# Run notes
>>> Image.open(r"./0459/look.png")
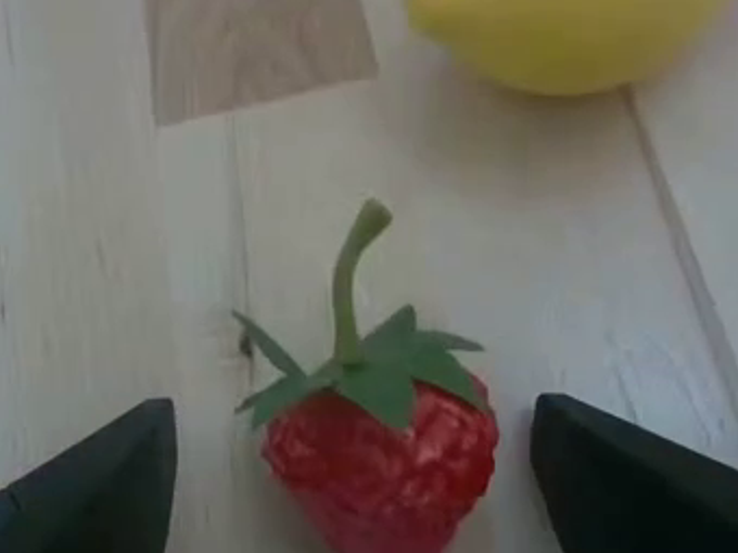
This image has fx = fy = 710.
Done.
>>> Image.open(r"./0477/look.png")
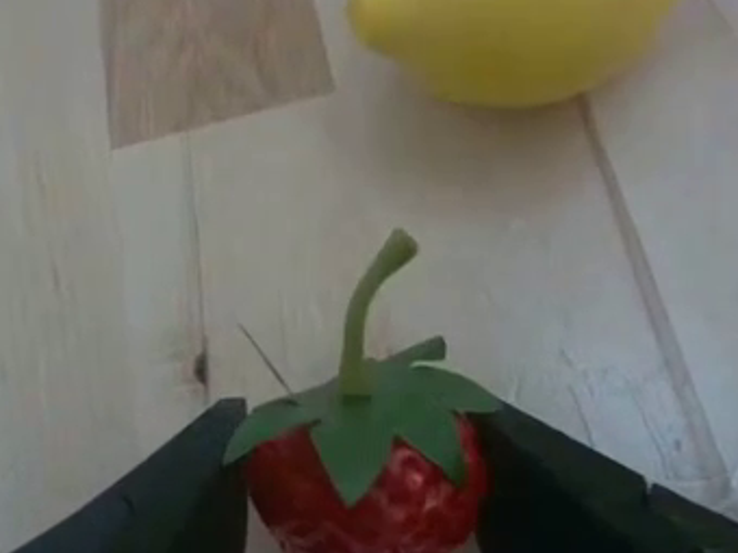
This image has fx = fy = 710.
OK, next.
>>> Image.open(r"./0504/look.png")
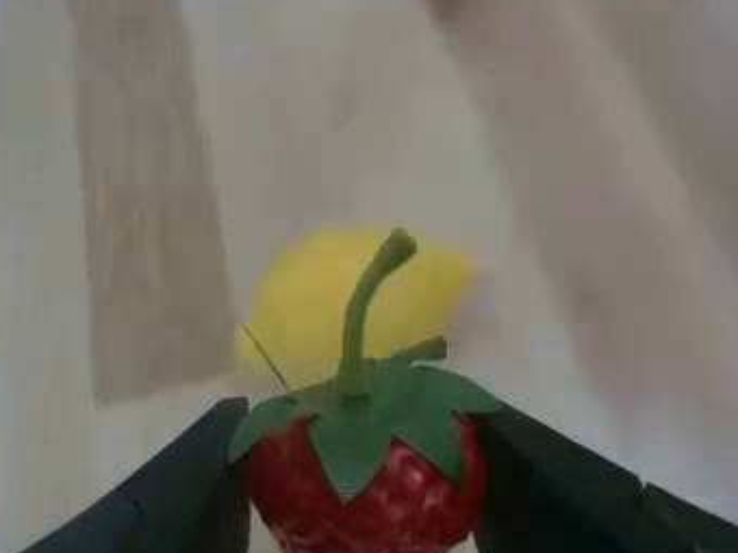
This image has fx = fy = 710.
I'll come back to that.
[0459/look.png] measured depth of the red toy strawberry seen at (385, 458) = 0.09 meters.
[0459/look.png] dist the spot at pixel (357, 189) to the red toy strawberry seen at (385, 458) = 0.06 meters.
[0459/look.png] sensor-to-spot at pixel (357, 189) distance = 0.13 meters.
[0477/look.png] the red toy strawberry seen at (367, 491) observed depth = 0.09 meters.
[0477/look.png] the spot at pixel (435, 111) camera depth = 0.14 meters.
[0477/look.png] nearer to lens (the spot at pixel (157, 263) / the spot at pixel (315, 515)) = The spot at pixel (315, 515).
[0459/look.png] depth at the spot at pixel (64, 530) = 0.06 meters.
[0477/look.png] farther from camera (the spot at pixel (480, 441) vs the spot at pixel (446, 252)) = The spot at pixel (446, 252).
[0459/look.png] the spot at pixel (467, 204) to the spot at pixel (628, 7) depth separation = 0.02 meters.
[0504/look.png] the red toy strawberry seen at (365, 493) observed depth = 0.08 meters.
